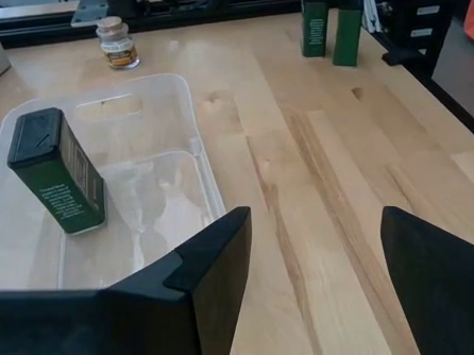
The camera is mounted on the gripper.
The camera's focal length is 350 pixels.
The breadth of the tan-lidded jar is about 3.9 cm.
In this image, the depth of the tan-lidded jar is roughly 44.9 cm.
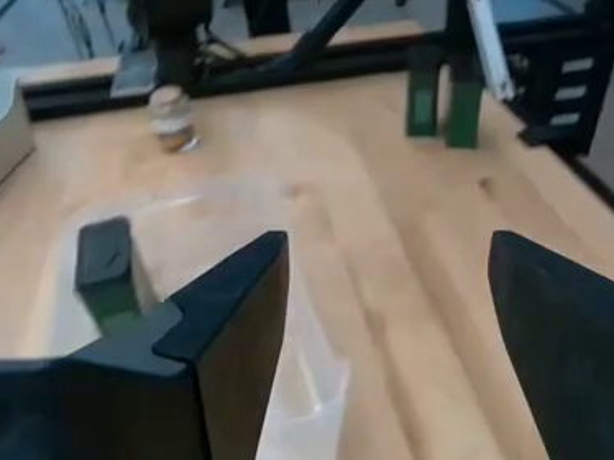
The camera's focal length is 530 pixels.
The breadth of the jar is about 4.1 cm.
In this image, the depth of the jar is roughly 53.7 cm.
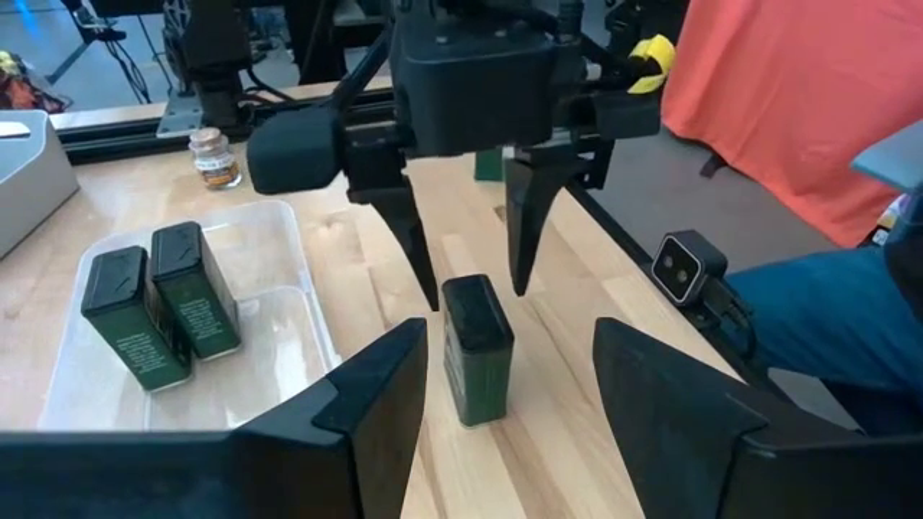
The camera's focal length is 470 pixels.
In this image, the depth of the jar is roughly 50.7 cm.
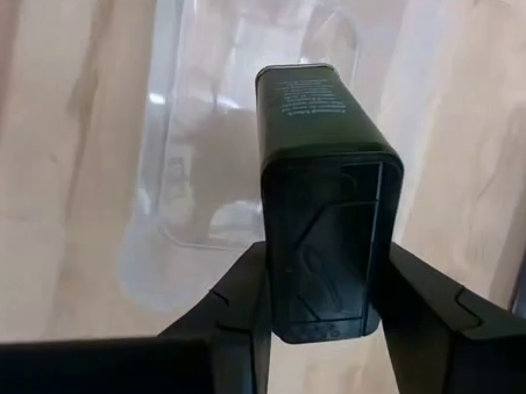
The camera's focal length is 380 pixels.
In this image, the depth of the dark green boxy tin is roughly 7.9 cm.
